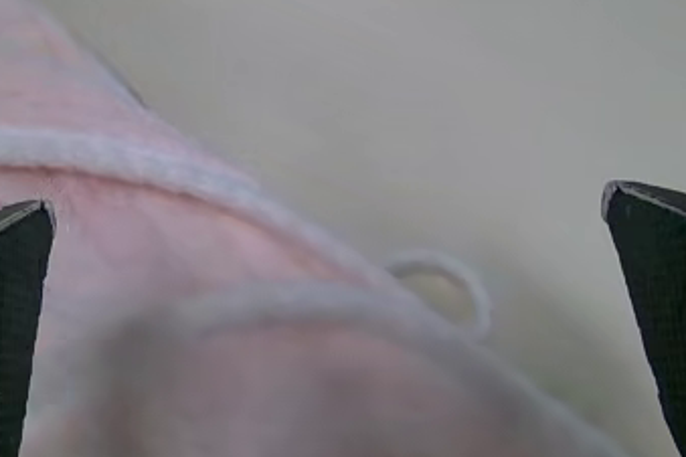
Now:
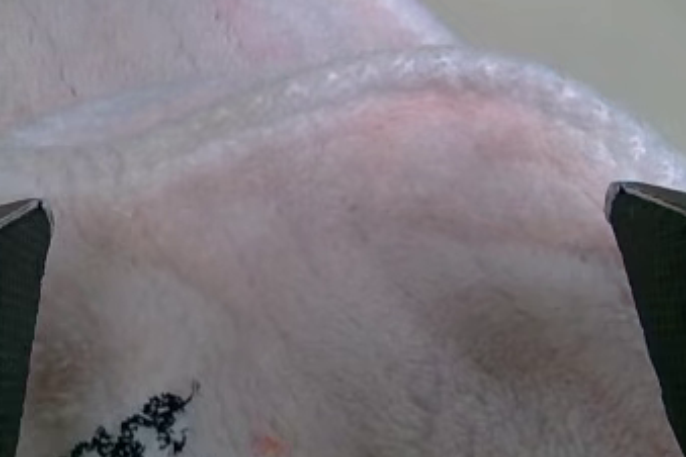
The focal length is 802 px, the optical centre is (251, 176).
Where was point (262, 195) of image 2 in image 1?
hidden
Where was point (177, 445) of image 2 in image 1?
out of view
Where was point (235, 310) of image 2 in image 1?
hidden
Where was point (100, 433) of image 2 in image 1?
out of view
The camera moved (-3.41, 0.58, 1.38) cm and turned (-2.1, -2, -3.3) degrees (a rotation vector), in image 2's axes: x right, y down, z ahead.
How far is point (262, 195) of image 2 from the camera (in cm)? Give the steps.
Same point in image 1: hidden, so can't triangulate
Depth ≈ 12.4 cm
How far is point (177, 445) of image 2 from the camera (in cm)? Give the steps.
Same point in image 1: out of view, so can't triangulate
Depth ≈ 10.4 cm
